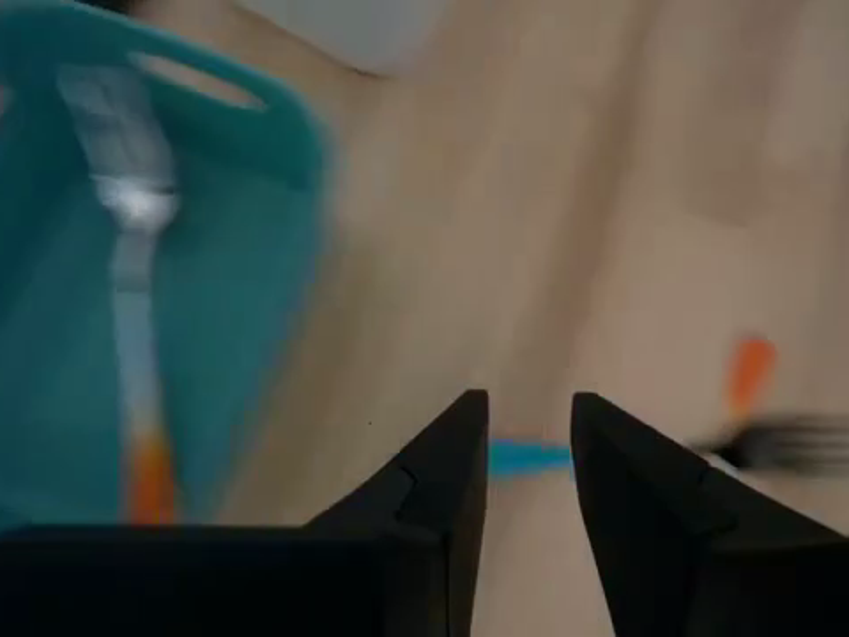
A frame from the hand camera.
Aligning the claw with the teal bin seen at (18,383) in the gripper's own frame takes 215mm left and 53mm down.
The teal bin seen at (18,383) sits 255mm from the gripper's fingertips.
